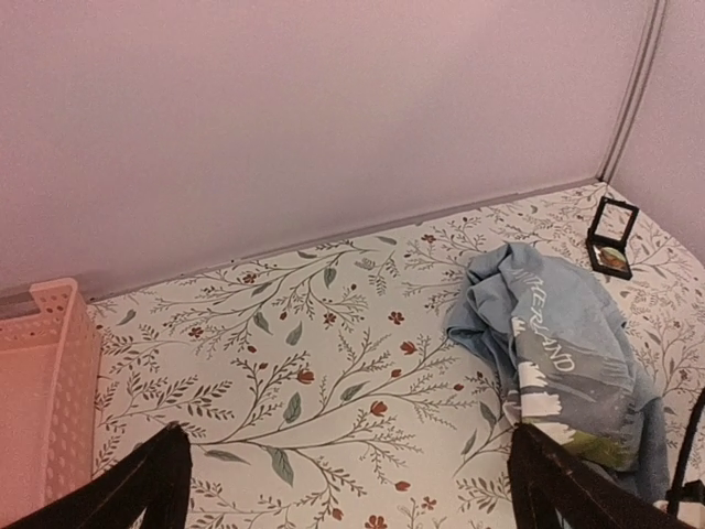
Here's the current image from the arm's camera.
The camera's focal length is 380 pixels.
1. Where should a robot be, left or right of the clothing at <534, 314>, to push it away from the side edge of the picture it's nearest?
right
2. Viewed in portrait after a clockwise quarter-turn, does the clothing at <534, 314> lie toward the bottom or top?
bottom
